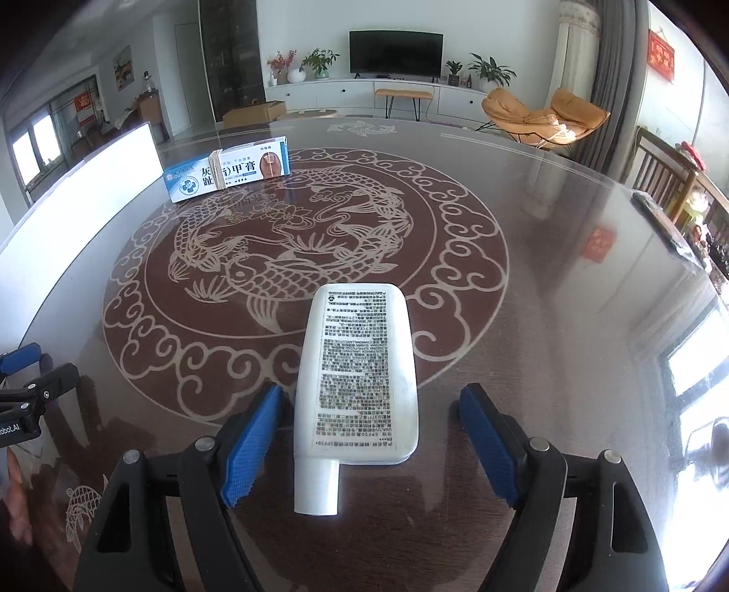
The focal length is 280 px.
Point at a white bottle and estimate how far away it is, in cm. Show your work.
Location: (355, 412)
Edges: (295, 399), (417, 399)
Apparent size = 417 - 295 = 122 px
Real size ≈ 4.7 cm
Distance from the camera = focal length · real size / apparent size = 280 · 4.7 / 122 = 10.8 cm
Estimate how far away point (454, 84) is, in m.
1.90
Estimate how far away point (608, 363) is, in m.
0.13
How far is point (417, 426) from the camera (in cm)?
10.0
